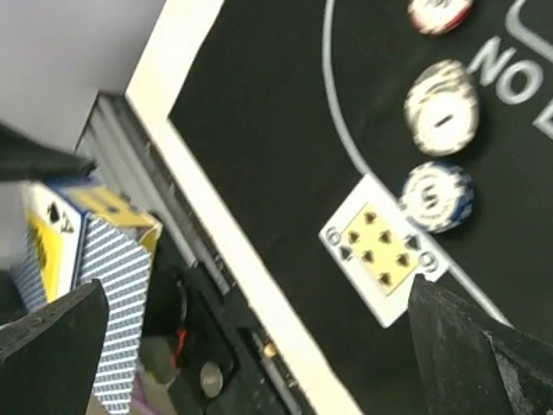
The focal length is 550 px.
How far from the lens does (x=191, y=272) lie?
20.75 inches

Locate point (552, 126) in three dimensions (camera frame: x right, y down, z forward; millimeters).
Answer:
(148, -44, 293)

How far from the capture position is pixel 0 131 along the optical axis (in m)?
0.244

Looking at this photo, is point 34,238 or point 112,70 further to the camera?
point 112,70

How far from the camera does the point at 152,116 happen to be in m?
0.590

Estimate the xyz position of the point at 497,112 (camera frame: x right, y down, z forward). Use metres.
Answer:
(0.128, -0.055, 0.315)

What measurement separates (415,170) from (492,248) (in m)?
0.063

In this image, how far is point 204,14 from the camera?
0.528m

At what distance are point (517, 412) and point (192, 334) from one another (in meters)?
0.449

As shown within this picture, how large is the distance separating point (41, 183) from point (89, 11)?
0.431 metres

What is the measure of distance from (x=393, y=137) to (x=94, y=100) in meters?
0.450

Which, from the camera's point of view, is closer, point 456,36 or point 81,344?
point 81,344

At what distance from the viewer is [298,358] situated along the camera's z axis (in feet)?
1.379

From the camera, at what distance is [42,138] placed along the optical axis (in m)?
0.686

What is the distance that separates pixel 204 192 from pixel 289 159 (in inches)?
4.50

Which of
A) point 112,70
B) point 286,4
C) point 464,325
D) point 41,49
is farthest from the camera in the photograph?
point 112,70

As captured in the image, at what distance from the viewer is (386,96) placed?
372mm

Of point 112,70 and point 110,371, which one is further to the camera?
point 112,70

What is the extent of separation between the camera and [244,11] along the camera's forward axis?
0.485 m

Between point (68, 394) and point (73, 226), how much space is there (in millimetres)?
100

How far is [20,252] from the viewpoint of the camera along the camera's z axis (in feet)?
0.861

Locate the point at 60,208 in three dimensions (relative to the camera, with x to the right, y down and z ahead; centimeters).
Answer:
(-8.6, 0.0, 21.6)

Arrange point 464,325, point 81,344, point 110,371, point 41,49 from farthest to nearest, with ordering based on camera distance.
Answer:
point 41,49 > point 110,371 > point 81,344 > point 464,325
